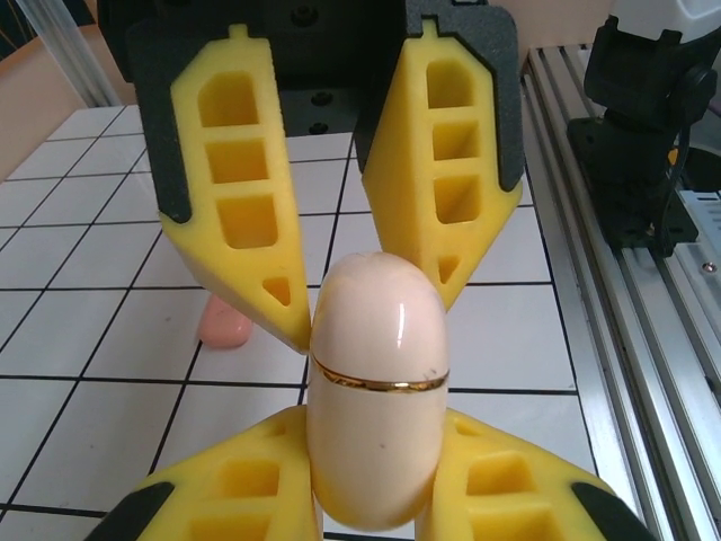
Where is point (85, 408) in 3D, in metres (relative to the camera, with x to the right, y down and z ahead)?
(-0.222, 0.110, 0.358)

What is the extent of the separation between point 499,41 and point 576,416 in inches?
10.88

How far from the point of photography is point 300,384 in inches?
13.59

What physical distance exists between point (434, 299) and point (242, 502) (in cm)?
3.9

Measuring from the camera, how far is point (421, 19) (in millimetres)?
94

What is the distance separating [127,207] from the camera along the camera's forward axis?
0.54m

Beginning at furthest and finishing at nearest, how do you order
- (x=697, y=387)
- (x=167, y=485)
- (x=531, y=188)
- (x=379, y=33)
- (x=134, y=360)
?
(x=531, y=188), (x=134, y=360), (x=697, y=387), (x=379, y=33), (x=167, y=485)

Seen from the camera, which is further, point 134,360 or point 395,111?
point 134,360

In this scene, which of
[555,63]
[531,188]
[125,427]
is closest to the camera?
[125,427]

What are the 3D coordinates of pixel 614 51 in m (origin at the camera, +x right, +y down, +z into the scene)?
(0.203, -0.175, 0.349)

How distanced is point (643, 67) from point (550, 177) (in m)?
0.15

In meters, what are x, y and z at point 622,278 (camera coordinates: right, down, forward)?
(0.221, 0.005, 0.371)

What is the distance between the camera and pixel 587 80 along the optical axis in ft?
1.24

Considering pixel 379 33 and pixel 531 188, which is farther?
pixel 531 188

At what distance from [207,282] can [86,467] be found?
1.044 feet

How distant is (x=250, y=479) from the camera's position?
0.07 m

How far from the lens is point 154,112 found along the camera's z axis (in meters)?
0.08

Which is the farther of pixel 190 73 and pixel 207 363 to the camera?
pixel 207 363

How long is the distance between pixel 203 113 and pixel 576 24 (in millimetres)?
718

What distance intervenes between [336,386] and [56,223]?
0.60 m

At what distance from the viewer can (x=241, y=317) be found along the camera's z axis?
375 millimetres

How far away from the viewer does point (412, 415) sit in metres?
0.06

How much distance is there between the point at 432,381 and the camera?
6.4 cm
